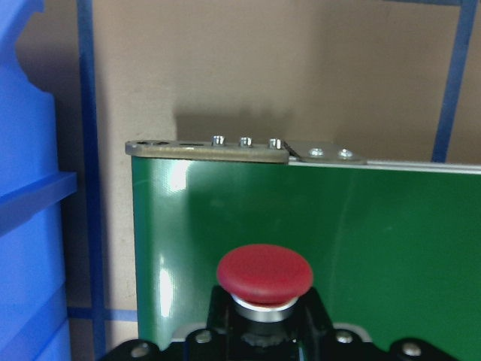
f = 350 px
From the tips of the fingers, how far forward along the approach axis is the blue bin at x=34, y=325?
56 mm
What lateral offset separates the red button from the gripper's fingertips?
Left: 4 mm
How far must the end effector travel sideways and vertically to aim directly at the blue bin?
Left: 146 mm, down: 41 mm
